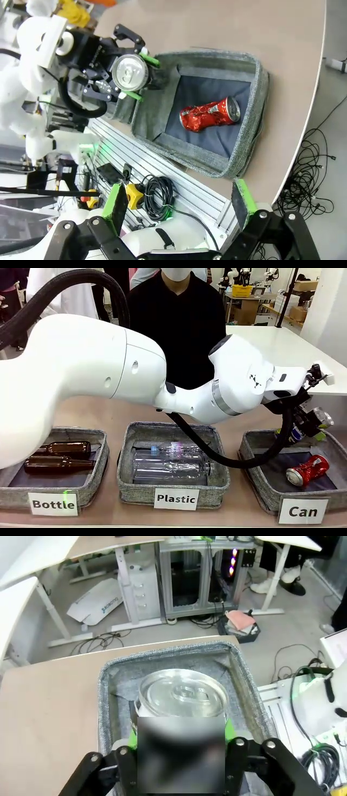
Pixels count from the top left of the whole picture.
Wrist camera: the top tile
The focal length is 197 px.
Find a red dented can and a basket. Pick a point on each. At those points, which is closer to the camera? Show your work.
Red dented can: at (208, 115), depth ≈ 39.6 cm
Basket: at (255, 119), depth ≈ 31.8 cm
Compare the depths: 31.8 < 39.6
Answer: basket
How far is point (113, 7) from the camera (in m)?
0.94
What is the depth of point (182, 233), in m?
0.49
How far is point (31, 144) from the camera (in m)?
0.83
